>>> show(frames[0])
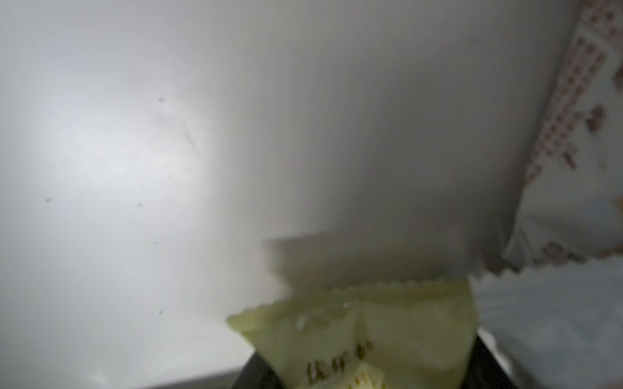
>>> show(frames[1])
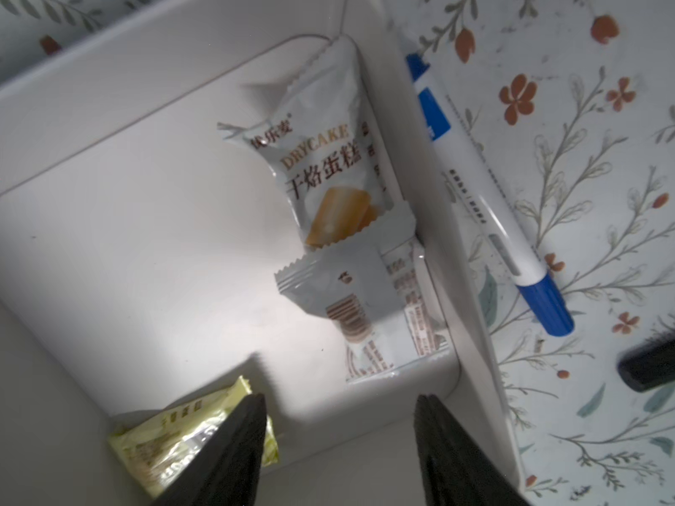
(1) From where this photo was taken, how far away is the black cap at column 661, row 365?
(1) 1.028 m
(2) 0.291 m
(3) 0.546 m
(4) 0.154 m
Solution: 4
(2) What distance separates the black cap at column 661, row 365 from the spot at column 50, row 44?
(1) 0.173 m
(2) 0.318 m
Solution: 2
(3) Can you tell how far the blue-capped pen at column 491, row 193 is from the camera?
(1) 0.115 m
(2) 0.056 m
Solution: 1
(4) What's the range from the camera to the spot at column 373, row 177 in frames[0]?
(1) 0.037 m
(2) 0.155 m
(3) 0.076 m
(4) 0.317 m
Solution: 3
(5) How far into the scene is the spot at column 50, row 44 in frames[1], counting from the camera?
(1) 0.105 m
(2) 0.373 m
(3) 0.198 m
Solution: 1
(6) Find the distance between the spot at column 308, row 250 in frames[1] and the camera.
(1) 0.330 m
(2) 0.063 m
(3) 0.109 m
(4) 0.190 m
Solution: 3
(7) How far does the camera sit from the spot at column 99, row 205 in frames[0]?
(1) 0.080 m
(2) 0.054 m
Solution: 1
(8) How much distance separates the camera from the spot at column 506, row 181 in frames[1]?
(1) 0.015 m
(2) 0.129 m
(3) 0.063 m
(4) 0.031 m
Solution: 2
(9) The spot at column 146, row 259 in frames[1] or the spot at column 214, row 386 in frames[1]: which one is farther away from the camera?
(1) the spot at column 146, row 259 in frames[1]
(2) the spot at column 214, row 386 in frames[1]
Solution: 2
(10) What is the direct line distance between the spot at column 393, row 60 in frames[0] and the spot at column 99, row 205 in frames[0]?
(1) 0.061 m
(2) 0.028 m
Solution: 1
